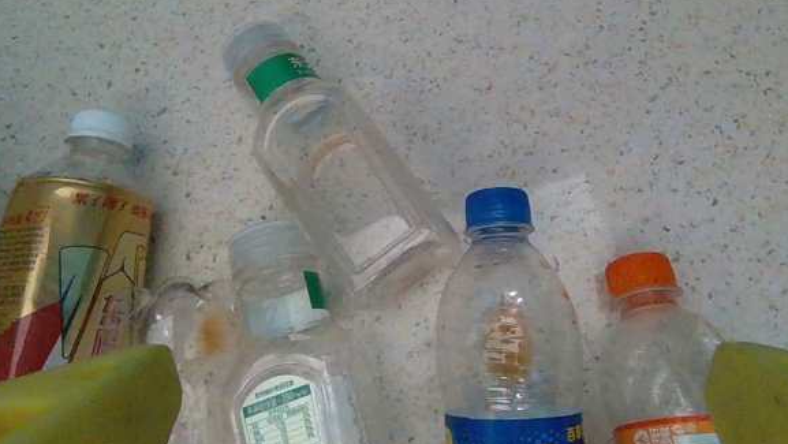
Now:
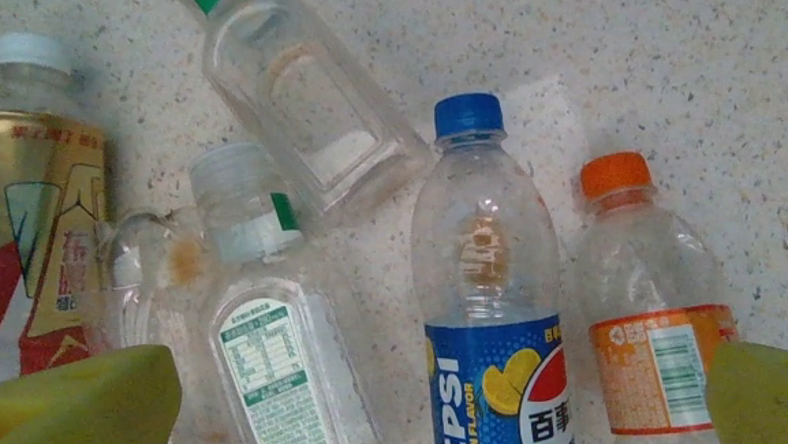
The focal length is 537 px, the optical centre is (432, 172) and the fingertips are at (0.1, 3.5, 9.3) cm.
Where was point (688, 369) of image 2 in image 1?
out of view
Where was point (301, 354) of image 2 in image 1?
[320, 435]
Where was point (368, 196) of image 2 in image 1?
[396, 280]
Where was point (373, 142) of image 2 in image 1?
[406, 229]
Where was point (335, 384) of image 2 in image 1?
out of view
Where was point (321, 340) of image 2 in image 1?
[341, 423]
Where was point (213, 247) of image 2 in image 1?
[243, 321]
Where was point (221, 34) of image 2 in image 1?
[274, 121]
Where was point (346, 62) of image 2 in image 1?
[384, 151]
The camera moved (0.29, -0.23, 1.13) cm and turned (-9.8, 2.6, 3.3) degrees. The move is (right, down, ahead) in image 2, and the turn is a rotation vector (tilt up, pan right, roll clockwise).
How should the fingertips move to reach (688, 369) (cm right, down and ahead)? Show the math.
Same point in image 1: out of view, so can't triangulate
Depth by eye ≈ 18.8 cm
Right of the camera ≈ 9.1 cm
Down from the camera ≈ 7.0 cm
From the fingertips = (right, down, depth) − fingertips = (9.1, 7.0, 18.8) − (0.1, 3.5, 9.3) = (9.0, 3.5, 9.5) cm
Between the fingers? no
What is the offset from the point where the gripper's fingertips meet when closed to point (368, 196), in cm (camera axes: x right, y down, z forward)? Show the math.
Same point in image 1: (396, 280)
Lens distortion: small
With the camera's turn undone = (396, 280) rotated by (9.8, -2.6, -3.3) degrees = (376, 190)
Disparity in x = 376 − 368 = 8 px, too small to triangulate
Depth by eye ≈ 24.3 cm
Right of the camera = (x − centre x) × depth / focal length = (368 − 432) × 24.3 / 537 = -2.9 cm
Down from the camera = (y − centre y) × depth / focal length = (196 − 172) × 24.3 / 537 = 1.1 cm
From the fingertips = (right, down, depth) − fingertips = (-2.9, 1.1, 24.3) − (0.1, 3.5, 9.3) = (-3.0, -2.4, 15.0) cm
Between the fingers? no
